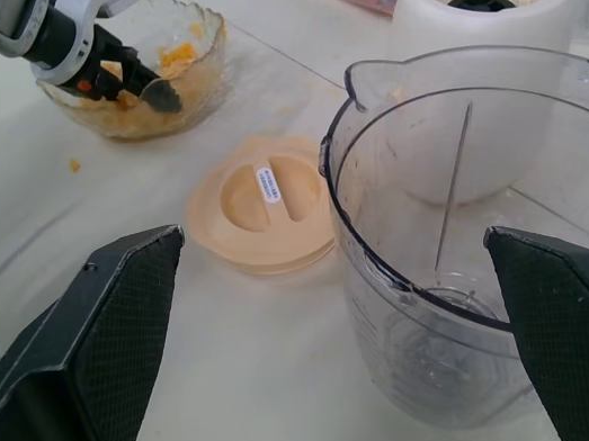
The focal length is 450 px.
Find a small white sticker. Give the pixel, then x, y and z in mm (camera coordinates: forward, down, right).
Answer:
(270, 185), at (312, -25, -16)

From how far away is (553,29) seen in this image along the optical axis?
23.5cm

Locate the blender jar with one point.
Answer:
(478, 249)

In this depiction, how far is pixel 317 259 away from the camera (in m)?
0.307

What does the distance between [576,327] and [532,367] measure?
18mm

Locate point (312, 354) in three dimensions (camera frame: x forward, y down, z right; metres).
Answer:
(0.272, 0.082, 0.011)

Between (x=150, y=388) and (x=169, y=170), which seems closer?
(x=150, y=388)

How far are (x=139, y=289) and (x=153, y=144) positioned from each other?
0.359 meters

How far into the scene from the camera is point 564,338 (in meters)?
0.072

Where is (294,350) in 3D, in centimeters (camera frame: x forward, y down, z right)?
(27.5, 8.0, 0.0)

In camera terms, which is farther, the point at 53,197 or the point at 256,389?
the point at 53,197

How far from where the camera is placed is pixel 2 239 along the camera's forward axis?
1.180ft

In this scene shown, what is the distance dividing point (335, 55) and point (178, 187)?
22.8cm

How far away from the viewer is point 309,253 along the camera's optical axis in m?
0.291

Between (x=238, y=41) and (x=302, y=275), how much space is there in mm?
319

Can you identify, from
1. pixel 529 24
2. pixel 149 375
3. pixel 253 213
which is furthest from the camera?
pixel 253 213

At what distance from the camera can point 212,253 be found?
0.333 m

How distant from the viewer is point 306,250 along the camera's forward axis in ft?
0.953

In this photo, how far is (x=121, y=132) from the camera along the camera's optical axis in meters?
0.393
